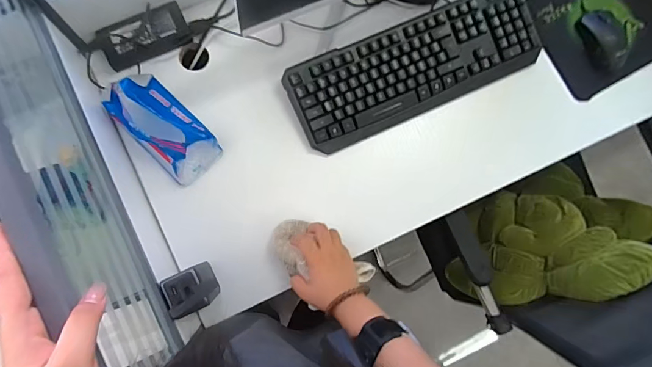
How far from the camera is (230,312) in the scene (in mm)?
584

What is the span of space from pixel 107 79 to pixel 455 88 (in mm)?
588

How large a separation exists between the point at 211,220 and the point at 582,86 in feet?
2.256

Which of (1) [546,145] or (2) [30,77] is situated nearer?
(2) [30,77]

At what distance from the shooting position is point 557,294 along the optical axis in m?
0.801

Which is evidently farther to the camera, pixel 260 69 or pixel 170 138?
pixel 260 69

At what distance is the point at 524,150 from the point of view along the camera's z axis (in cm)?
68.7

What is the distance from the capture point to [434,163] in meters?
0.665

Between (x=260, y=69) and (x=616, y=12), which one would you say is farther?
(x=616, y=12)

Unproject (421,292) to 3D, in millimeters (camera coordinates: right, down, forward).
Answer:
(351, 413, 1461)

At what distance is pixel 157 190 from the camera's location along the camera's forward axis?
0.591 metres

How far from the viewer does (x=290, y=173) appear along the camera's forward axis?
0.635 metres

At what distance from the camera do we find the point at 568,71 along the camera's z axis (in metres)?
0.743

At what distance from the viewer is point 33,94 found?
52.0 cm

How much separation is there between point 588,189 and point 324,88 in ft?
2.816

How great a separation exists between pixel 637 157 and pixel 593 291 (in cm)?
111.9

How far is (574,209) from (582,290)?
8.01 inches

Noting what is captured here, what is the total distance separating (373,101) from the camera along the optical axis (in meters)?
0.644

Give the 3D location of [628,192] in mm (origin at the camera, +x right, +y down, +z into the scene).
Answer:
(1171, 39, 1635)

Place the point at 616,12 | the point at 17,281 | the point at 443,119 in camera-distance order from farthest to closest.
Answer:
the point at 616,12 → the point at 443,119 → the point at 17,281

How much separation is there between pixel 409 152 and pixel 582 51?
14.46 inches

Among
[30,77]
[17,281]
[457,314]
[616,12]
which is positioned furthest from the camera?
[457,314]

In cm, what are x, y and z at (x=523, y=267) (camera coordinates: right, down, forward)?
(40.0, 17.4, 82.4)
